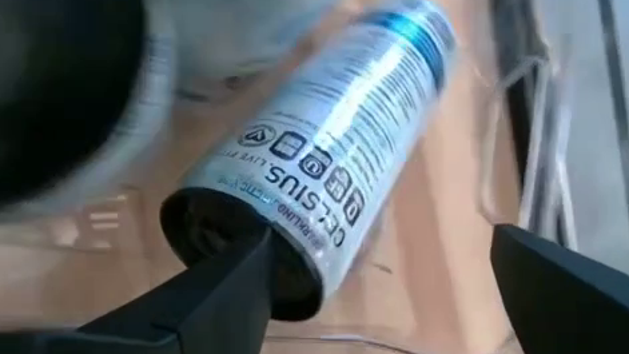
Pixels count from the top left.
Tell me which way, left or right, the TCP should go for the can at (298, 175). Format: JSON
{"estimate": "left"}

